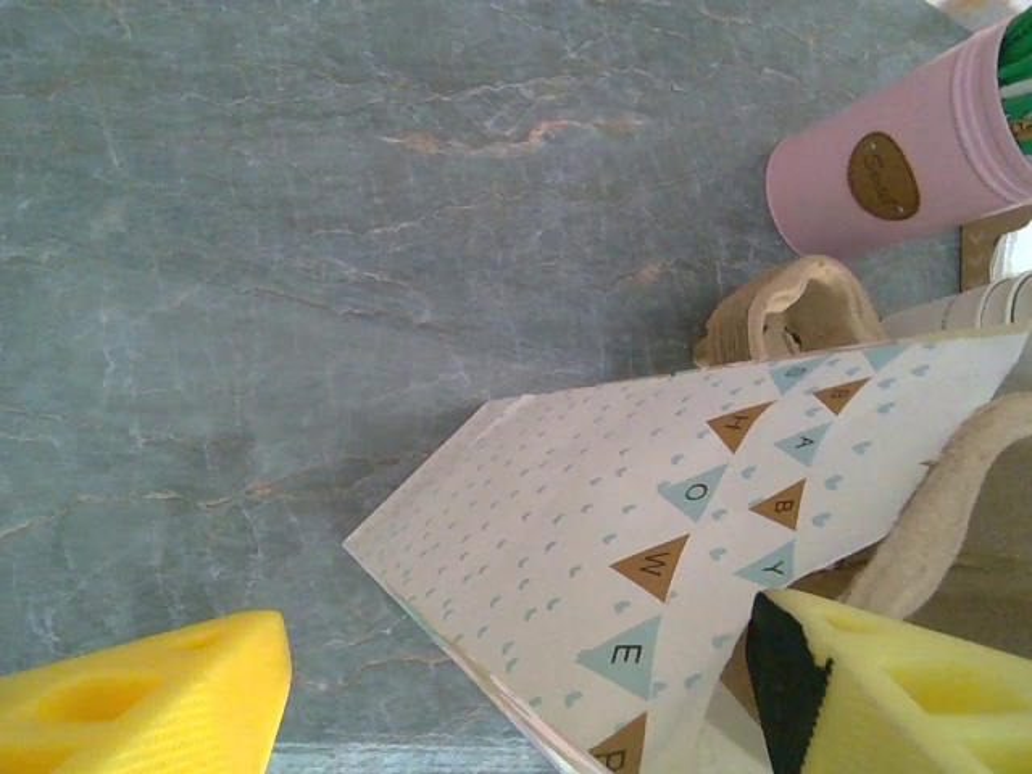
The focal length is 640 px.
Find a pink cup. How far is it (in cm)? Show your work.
Position in the image: (919, 160)
Edge pixels: (880, 91), (928, 233)
Size in the image = sqrt((928 - 880)^2 + (233 - 91)^2) = 150 px
Actual size ≈ 9.4 cm
Depth = focal length * actual size / size in the image = 640 * 9.4 / 150 = 40.1 cm
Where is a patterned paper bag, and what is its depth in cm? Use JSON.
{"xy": [586, 544], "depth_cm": 15.0}
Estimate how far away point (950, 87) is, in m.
0.35
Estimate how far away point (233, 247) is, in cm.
31.4
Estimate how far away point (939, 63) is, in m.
0.36
